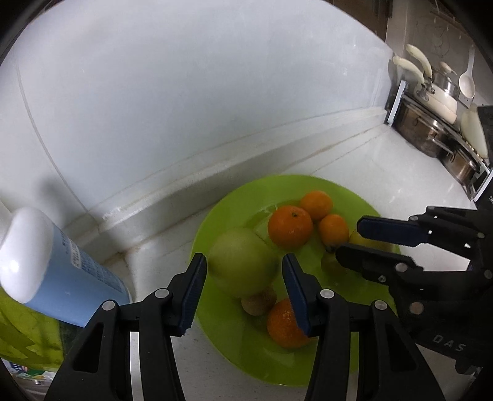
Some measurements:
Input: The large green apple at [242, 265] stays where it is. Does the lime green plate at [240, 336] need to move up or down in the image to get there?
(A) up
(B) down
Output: A
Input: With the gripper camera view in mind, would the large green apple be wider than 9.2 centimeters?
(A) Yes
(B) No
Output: B
